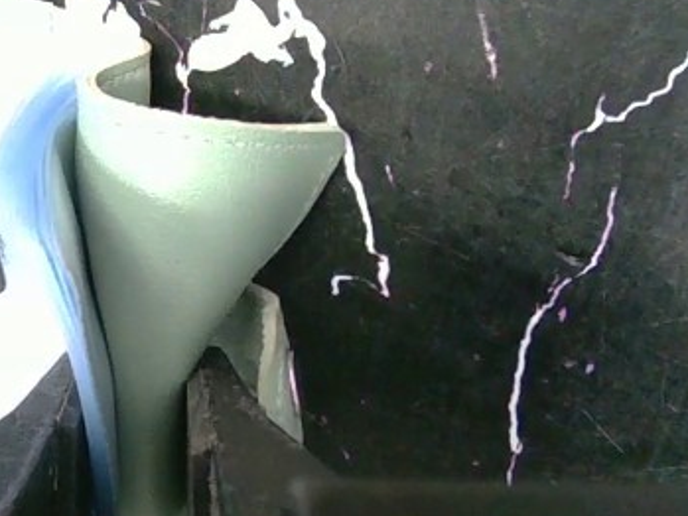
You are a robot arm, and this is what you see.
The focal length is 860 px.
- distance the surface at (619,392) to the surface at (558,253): 2.2 cm
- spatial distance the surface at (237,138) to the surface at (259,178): 0.7 cm
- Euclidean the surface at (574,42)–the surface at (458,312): 4.3 cm
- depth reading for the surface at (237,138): 12.5 cm
